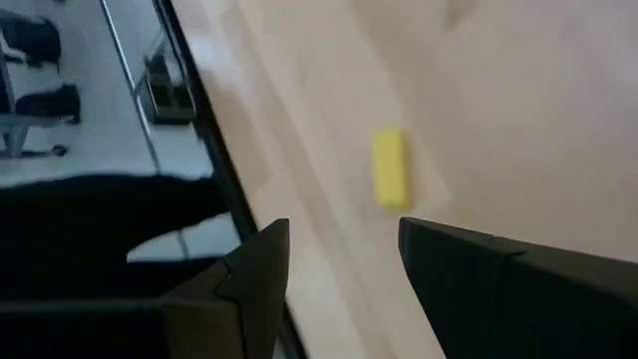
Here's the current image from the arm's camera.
Measured along its longest side, the block is about 5.4 centimetres.
Side to side, the width of the block is about 2.4 centimetres.
